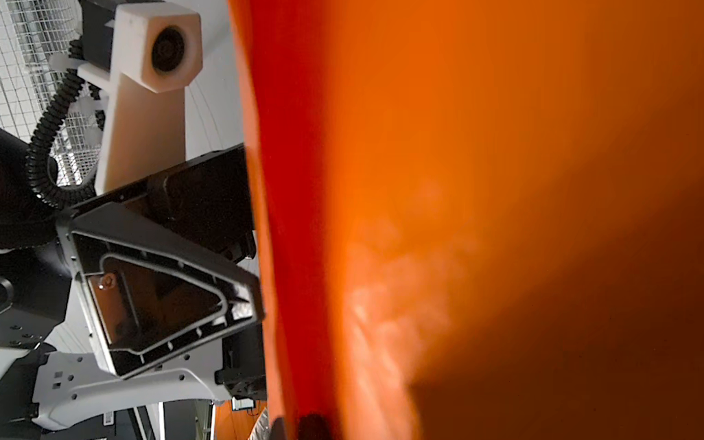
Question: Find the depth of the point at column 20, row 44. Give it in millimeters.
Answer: The point at column 20, row 44 is at a depth of 579 mm.

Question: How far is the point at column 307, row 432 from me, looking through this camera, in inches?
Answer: The range from the camera to the point at column 307, row 432 is 3.4 in.

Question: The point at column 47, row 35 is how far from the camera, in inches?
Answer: The point at column 47, row 35 sits 22.9 in from the camera.

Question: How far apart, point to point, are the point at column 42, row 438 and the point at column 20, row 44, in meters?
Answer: A string stretched from the point at column 42, row 438 to the point at column 20, row 44 would measure 0.484 m.

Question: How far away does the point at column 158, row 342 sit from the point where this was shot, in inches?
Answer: The distance from the camera to the point at column 158, row 342 is 7.4 in.

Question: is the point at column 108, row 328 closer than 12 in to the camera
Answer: yes

